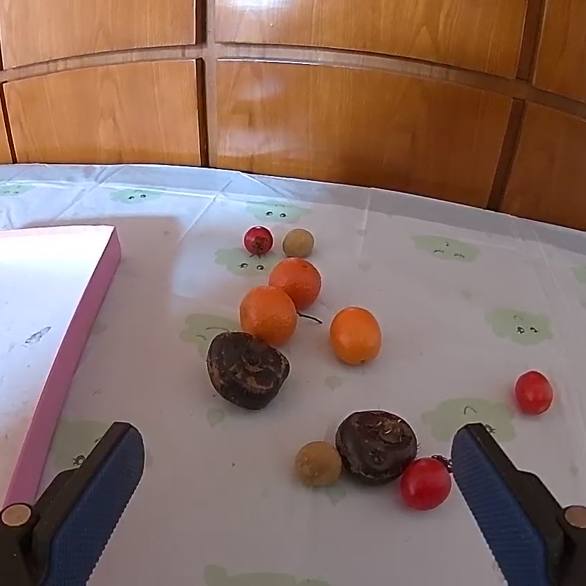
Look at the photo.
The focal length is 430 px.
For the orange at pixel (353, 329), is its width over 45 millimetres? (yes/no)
no
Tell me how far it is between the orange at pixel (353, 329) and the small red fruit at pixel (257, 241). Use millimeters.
136 millimetres
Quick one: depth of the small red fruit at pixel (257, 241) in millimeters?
369 millimetres
